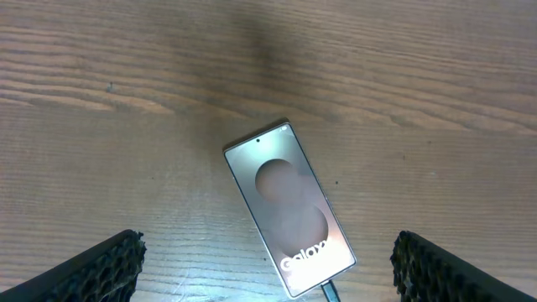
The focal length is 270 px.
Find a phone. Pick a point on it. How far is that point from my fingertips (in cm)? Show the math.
Where the fingertips would meet: pixel (267, 247), depth: about 9.5 cm
Phone: pixel (303, 236), depth: about 27.2 cm
Ahead = object depth - fingertip depth = 27.2 - 9.5 = 17.7 cm
Right of the fingertips: about 3.4 cm
Down from the fingertips: about 5.1 cm
Total distance = sqrt(ahead^2 + right^2 + down^2) = sqrt(17.7^2 + 3.4^2 + 5.1^2) = 18.7 cm
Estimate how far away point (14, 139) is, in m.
0.258
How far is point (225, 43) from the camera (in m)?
0.297
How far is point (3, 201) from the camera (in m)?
0.250
